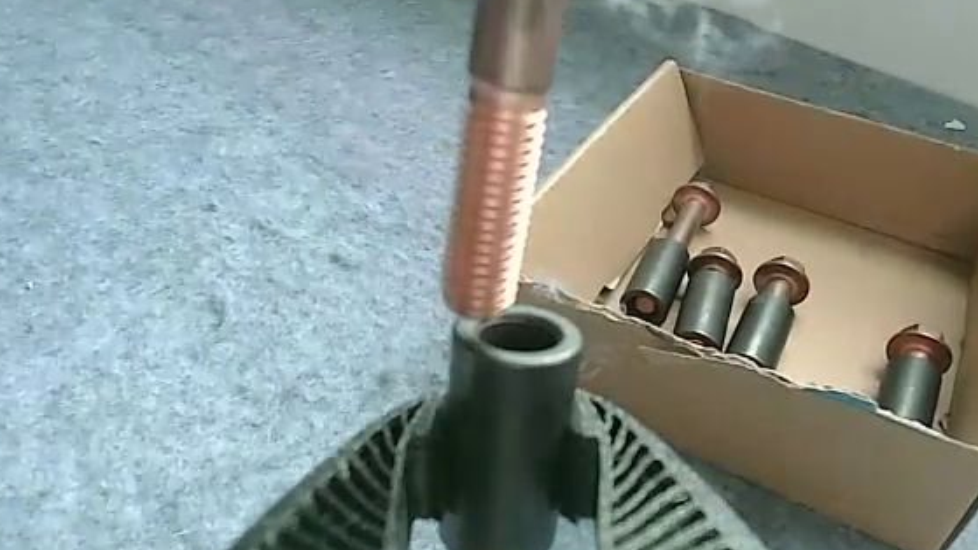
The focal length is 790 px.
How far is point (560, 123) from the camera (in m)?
0.402
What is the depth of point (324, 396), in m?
0.261
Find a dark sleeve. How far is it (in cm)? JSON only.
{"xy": [511, 368], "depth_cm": 10.2}
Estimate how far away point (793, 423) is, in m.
0.217
